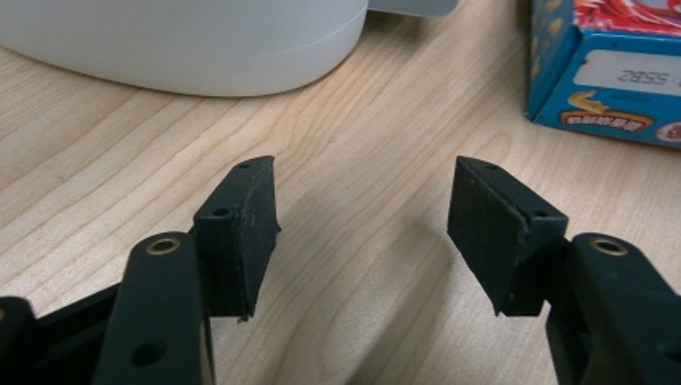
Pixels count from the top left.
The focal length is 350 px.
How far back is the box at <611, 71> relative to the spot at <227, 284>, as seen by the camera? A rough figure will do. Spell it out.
thirty-eight millimetres
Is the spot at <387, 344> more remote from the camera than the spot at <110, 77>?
no
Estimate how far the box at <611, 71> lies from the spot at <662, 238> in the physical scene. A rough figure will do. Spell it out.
fifty-eight millimetres
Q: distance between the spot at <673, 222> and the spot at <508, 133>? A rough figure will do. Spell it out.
sixty-one millimetres
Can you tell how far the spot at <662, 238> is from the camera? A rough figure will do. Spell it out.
one hundred fifteen millimetres
